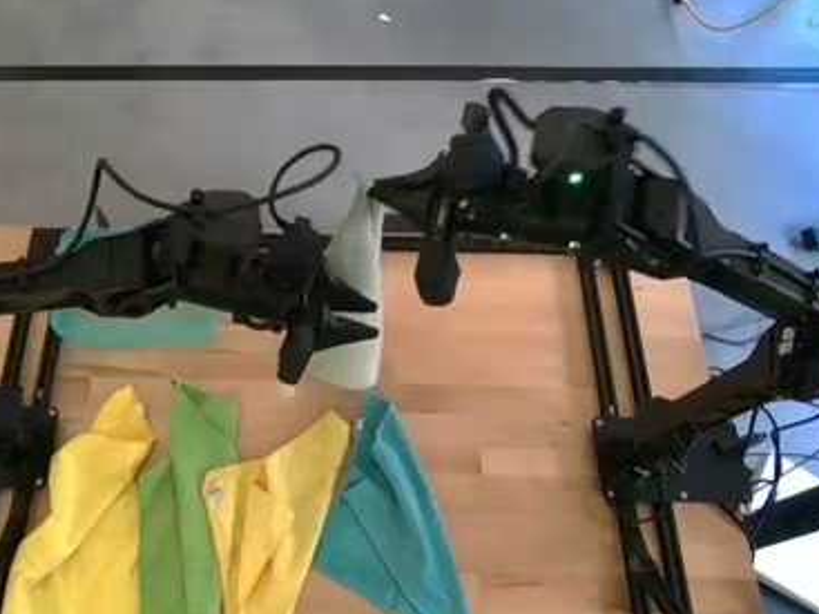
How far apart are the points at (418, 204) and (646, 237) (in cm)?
19.0
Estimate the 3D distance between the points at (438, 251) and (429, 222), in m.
0.04
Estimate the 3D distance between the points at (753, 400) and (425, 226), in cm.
43.4
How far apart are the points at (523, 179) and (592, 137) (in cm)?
8.6
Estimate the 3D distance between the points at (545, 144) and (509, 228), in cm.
9.5
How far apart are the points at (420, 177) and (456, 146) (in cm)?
7.3
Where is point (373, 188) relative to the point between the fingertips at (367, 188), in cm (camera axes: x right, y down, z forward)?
0.6, 0.2, -0.9
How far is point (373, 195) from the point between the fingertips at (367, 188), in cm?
1.2
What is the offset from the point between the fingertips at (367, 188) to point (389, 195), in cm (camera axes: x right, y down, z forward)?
1.9, 1.1, -1.9
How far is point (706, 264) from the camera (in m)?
0.59
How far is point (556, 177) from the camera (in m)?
0.54
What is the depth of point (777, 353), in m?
0.70
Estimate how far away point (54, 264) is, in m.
0.66
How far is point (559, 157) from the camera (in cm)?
52.3
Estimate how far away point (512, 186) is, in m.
0.61
